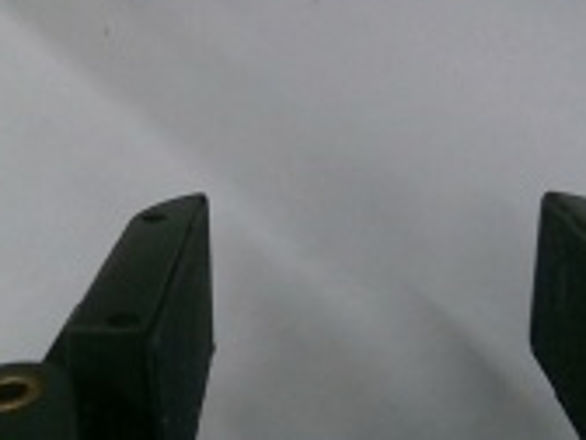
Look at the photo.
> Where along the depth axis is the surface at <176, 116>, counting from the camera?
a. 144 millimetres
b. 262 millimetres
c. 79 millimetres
a
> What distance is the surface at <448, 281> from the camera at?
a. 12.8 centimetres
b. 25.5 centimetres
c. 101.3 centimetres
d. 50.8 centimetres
a
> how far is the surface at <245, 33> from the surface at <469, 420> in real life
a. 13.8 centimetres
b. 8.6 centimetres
b
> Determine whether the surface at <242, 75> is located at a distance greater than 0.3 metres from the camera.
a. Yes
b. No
b
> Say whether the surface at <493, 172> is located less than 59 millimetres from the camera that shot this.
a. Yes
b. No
b
